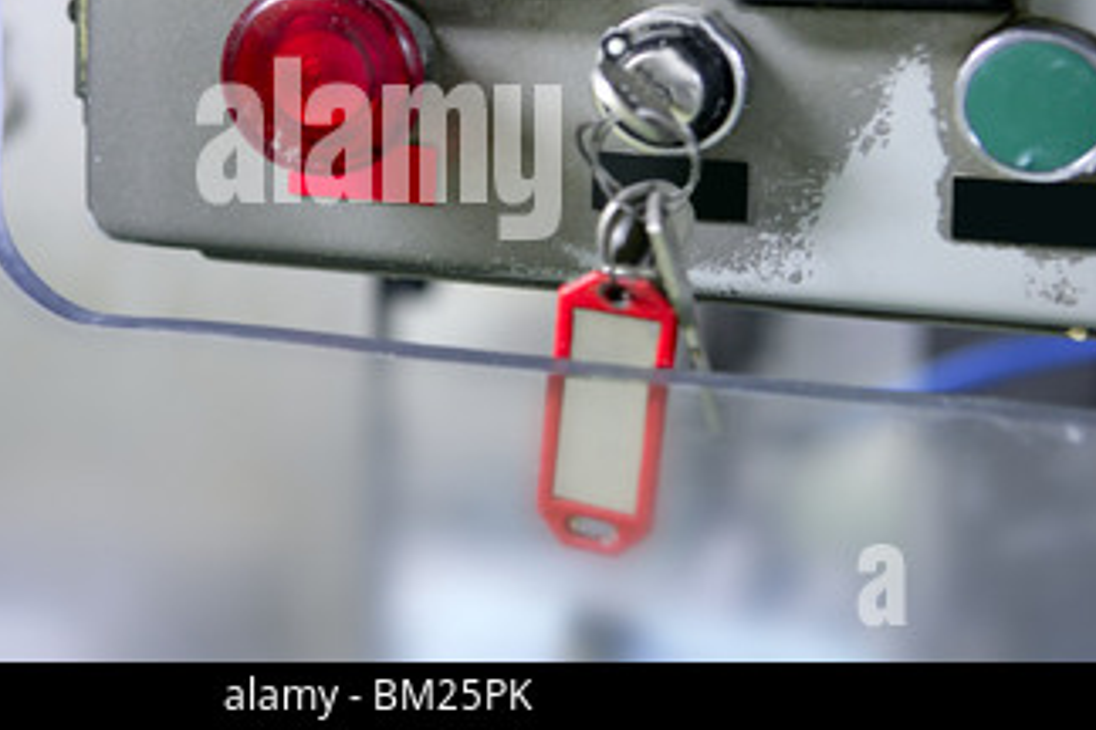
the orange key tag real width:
1.9 centimeters
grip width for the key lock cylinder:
2.6 centimeters
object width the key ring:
2.2 centimeters
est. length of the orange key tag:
4.6 centimeters
